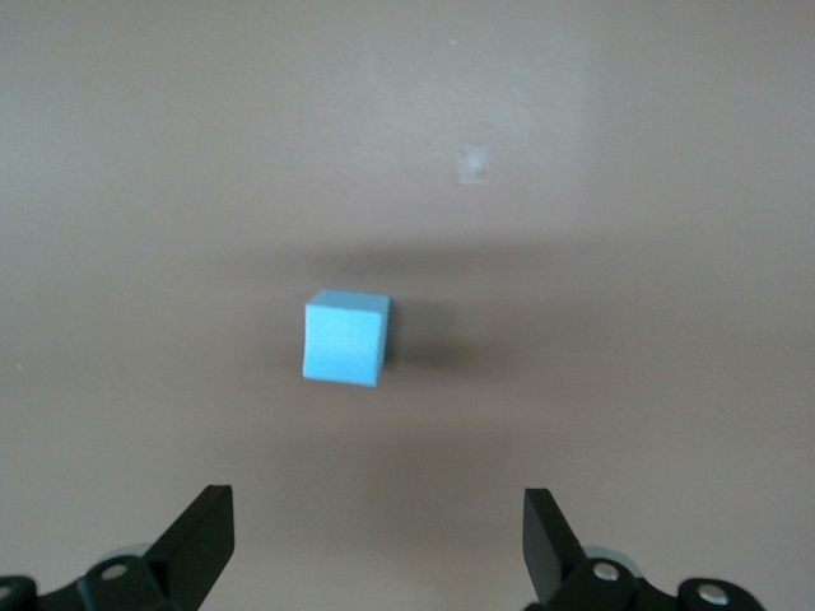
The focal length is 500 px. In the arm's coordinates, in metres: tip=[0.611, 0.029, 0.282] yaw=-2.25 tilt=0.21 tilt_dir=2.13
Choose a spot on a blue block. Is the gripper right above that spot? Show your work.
Blue block: pixel (347, 323)
Where the gripper would land: (422, 288)
Offset right in the picture ≈ -0.057 m
Offset up in the picture ≈ -0.014 m
Picture right, in the arm's axes = (cos(yaw), sin(yaw)) = (cos(-2.25), sin(-2.25)) = (-0.628, -0.778)
Picture up, in the arm's axes = (-sin(yaw), cos(yaw)) = (0.778, -0.628)
Move = offset right × picture right + offset up × picture up = -0.057 × (-0.628, -0.778) + (-0.014) × (0.778, -0.628) = (0.025, 0.053) m
New position = tip + move = (0.611, 0.029) + (0.025, 0.053) = (0.636, 0.082) m
Length of the move = √(0.025² + 0.053²) = 0.059 m
Lined up (within 0.02 m)? 0.059 ≥ 0.02, so no
